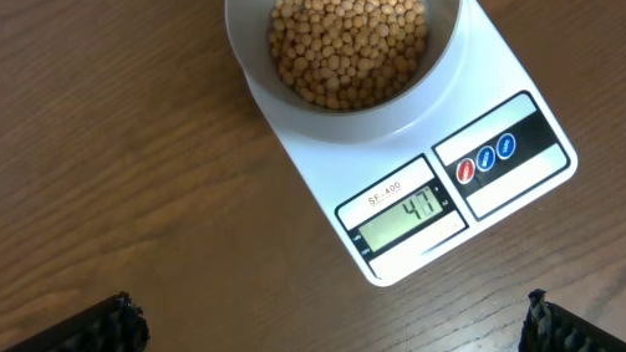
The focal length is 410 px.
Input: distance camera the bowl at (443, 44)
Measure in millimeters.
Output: 197 millimeters.
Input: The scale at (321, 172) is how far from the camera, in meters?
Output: 0.261 meters.
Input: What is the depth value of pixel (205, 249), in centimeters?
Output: 29.7 centimeters.
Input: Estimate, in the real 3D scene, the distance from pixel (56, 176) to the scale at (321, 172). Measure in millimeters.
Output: 215 millimeters.
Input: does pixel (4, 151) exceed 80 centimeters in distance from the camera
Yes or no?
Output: No.
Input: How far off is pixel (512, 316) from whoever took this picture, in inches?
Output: 10.0 inches.
